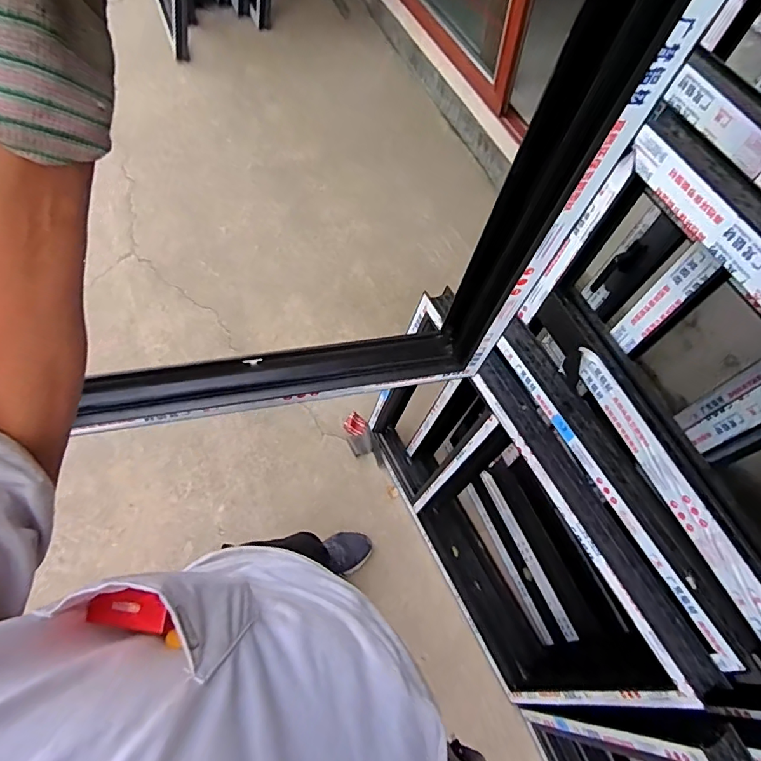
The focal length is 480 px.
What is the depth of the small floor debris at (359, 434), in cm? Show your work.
Edges: (351, 412), (366, 454)
True size: about 14.9 cm
Size in pixels = sqrt((366 - 351)^2 + (454 - 412)^2) = 45 px
Distance = focal length * true size / size in pixels = 480 * 14.9 / 45 = 158.9 cm
